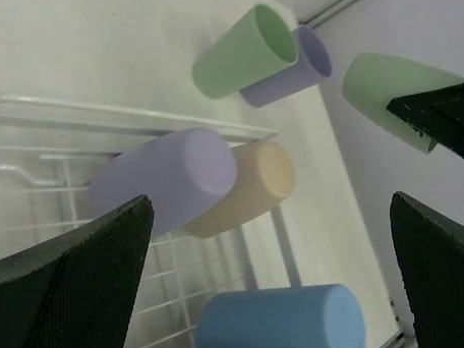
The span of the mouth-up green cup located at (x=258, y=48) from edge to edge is 7.2 centimeters.
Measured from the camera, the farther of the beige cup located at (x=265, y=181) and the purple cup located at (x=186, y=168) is the beige cup.
